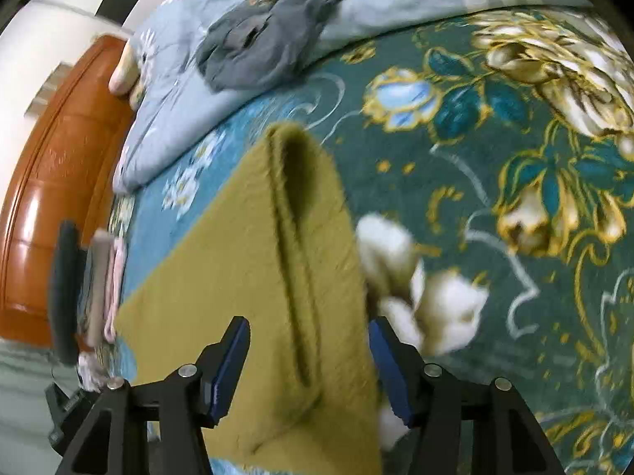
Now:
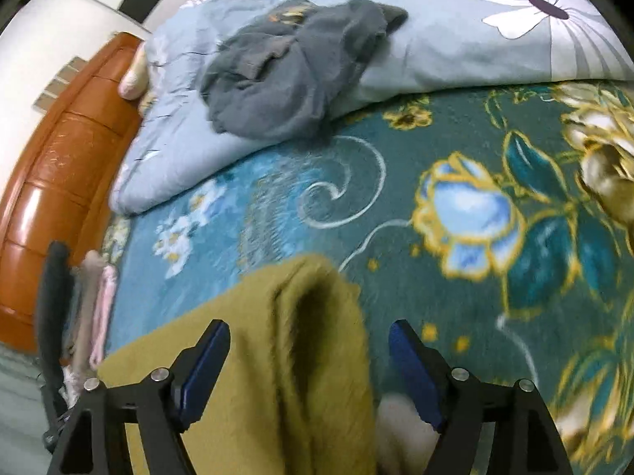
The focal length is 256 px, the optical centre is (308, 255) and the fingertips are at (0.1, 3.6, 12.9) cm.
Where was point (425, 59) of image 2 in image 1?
[366, 14]
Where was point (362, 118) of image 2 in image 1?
[325, 63]
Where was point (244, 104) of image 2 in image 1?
[236, 67]
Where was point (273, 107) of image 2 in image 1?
[259, 63]
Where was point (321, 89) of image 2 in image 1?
[293, 44]
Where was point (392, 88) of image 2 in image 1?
[344, 37]
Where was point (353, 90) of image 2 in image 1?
[316, 42]
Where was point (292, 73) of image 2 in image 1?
[271, 37]
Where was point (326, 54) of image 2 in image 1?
[295, 21]
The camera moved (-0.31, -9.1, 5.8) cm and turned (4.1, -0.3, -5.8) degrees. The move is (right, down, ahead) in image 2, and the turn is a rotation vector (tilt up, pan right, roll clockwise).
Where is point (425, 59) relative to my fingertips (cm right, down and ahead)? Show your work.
Same point in image 1: (366, 14)
Lens distortion: too large to triangulate
Depth by eye ≈ 14.5 cm
Right of the camera ≈ 9.5 cm
Down from the camera ≈ -15.9 cm
From the fingertips = (right, down, depth) - fingertips = (9.5, -15.9, 14.5) - (0.1, 3.6, 12.9) = (9.4, -19.5, 1.6) cm
Would closing now pinch that exact spot? no
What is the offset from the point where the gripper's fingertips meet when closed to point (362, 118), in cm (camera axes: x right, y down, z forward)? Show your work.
Same point in image 1: (325, 63)
Lens distortion: too large to triangulate
Depth by eye ≈ 20.9 cm
Right of the camera ≈ 5.0 cm
Down from the camera ≈ -12.7 cm
From the fingertips = (right, down, depth) - fingertips = (5.0, -12.7, 20.9) - (0.1, 3.6, 12.9) = (4.9, -16.3, 8.0) cm
Would closing now pinch that exact spot? no
